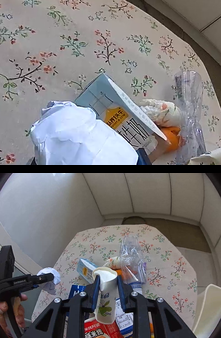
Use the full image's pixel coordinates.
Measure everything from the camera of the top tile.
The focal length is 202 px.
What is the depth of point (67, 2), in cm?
30.2
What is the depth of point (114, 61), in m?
0.29
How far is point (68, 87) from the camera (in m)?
0.25
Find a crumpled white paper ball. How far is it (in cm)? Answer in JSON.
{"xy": [86, 155], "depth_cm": 9.0}
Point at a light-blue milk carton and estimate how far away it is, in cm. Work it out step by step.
Location: (118, 113)
Opposite edges: (87, 85), (153, 150)
Apparent span = √((153 − 87)² + (150 − 85)²) = 93 px
Physical span ≈ 10.9 cm
Depth = focal length × physical span ÷ apparent span = 202 × 10.9 ÷ 93 = 23.7 cm
